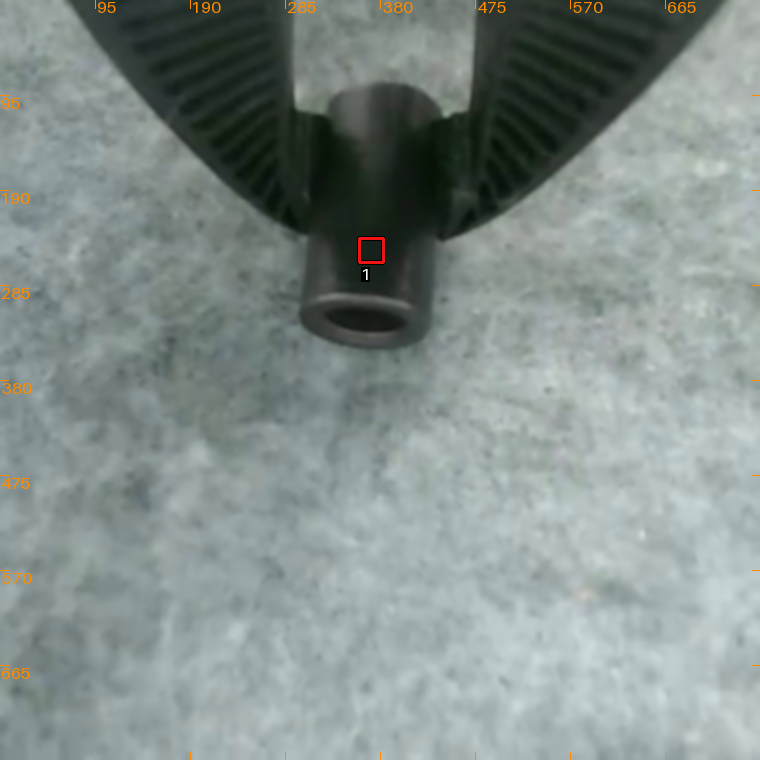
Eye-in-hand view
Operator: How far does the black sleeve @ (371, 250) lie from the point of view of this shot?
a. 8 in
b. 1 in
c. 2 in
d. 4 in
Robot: d
